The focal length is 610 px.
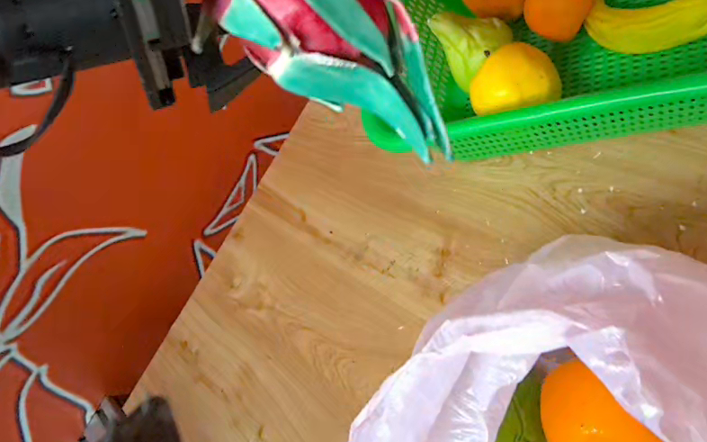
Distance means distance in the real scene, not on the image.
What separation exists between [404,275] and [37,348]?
420 millimetres

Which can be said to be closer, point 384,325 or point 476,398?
point 476,398

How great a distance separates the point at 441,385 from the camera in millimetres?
279

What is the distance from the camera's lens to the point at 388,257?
0.594m

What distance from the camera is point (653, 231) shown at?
16.63 inches

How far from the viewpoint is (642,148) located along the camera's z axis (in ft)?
1.473

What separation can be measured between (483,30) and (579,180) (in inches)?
6.34

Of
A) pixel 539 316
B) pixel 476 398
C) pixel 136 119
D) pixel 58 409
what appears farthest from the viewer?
pixel 58 409

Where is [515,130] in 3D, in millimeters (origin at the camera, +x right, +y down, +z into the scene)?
(129, -66, 460)

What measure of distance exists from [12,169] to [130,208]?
4.86 inches

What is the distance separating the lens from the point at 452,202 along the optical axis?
0.565 meters

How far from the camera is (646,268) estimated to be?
20.9 cm

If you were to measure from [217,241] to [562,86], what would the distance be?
1.638 ft

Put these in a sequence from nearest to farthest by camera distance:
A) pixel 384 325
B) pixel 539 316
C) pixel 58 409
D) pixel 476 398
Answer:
pixel 539 316, pixel 476 398, pixel 384 325, pixel 58 409

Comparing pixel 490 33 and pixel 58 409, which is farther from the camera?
pixel 58 409

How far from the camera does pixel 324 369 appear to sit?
0.597m

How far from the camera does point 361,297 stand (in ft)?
1.963

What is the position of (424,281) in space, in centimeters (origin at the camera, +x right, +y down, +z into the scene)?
(6.6, 4.7, 55.5)

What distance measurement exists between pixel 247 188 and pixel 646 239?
54.8cm

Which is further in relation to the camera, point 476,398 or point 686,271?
point 476,398

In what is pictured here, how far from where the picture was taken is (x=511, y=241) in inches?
19.87

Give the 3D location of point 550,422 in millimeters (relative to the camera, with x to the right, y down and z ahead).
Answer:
(117, 106, 364)

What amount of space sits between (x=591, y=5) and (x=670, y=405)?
15.11 inches
